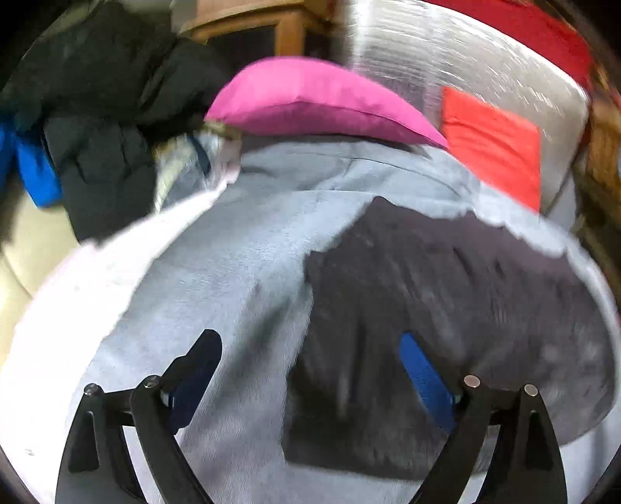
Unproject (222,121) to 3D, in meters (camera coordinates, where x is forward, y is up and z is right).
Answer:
(0.267, 0.194, -0.117)

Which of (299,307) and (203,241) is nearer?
(299,307)

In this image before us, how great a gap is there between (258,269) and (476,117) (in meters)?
0.80

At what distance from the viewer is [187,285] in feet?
0.76

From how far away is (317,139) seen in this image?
389mm

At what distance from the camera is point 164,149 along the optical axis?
34.7 cm

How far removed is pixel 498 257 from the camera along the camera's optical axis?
236 millimetres

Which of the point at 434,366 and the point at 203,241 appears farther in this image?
the point at 203,241

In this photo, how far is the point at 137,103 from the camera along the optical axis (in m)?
0.23

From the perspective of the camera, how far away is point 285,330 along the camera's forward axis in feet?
0.66

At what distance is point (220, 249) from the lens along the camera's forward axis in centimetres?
27.3

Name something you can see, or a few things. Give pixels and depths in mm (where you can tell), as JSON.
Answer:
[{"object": "red pillow", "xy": [493, 143], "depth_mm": 497}, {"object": "dark grey garment", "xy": [446, 310]}, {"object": "grey headboard", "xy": [446, 58]}, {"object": "pink pillow", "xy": [310, 97], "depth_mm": 275}, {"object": "light grey bed sheet", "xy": [232, 271], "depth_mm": 248}]

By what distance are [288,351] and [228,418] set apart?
0.07 meters

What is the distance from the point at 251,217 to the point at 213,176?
0.15m

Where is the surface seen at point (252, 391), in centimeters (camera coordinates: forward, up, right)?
(15.9, -9.6, -4.3)

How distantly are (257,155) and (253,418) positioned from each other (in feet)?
1.32

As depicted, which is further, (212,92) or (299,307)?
(212,92)

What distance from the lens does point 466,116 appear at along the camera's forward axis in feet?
1.71
